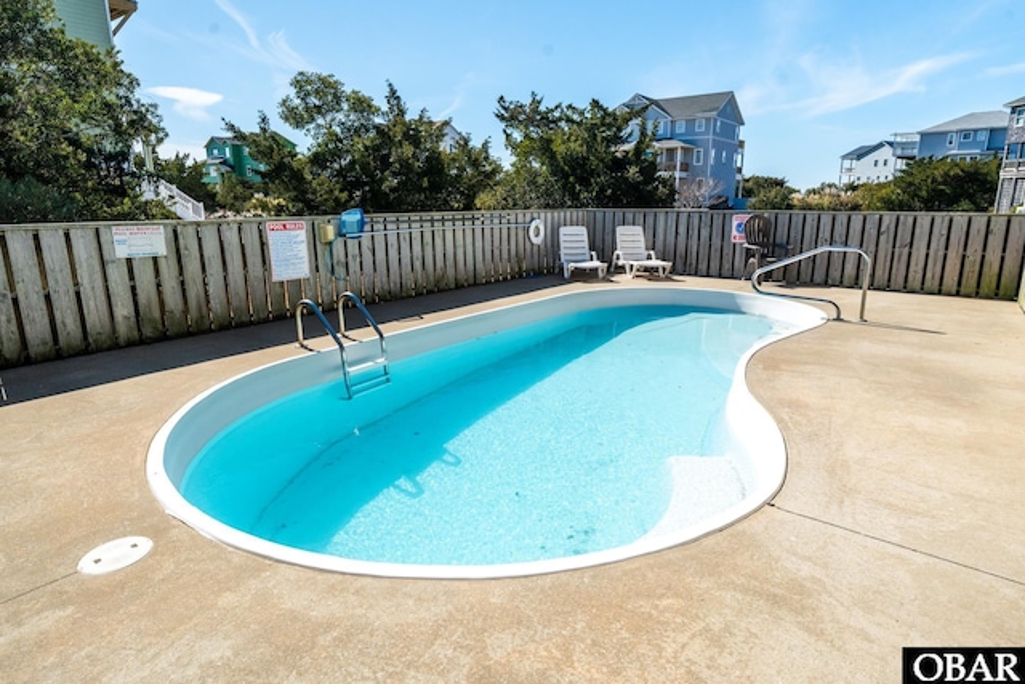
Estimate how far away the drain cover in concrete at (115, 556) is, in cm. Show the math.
Opposite edges: (77, 570), (152, 541)
Physical size: about 30.9 cm
Size in pixels = sqrt((152 - 77)^2 + (570 - 541)^2) = 80 px
Focal length: about 540 px
Depth = focal length * physical size / size in pixels = 540 * 30.9 / 80 = 208.6 cm
